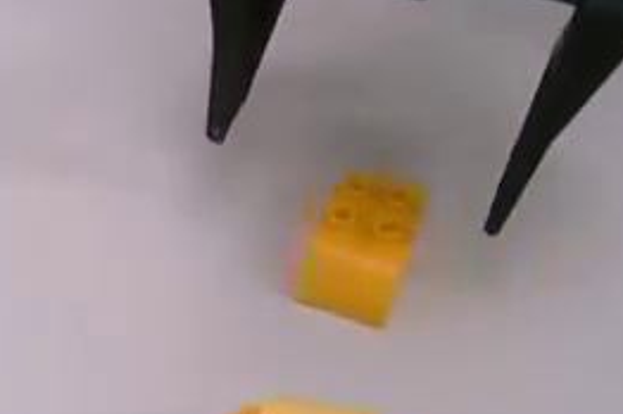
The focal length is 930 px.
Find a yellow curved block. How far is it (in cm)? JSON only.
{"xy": [362, 236], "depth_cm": 30.6}
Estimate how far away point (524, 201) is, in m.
0.350
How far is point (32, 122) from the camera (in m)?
0.388
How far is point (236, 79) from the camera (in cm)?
31.0
